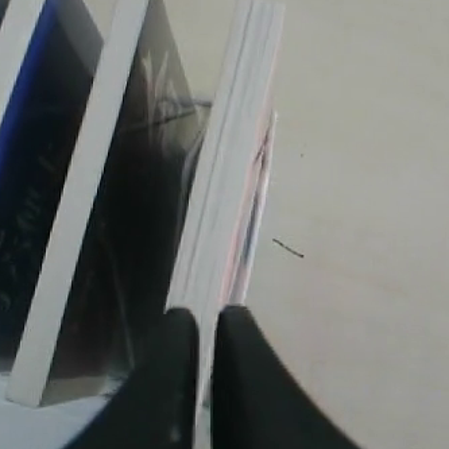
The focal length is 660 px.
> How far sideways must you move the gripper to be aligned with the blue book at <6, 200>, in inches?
2.8 inches left
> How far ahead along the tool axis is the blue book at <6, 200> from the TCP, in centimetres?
11.4 centimetres
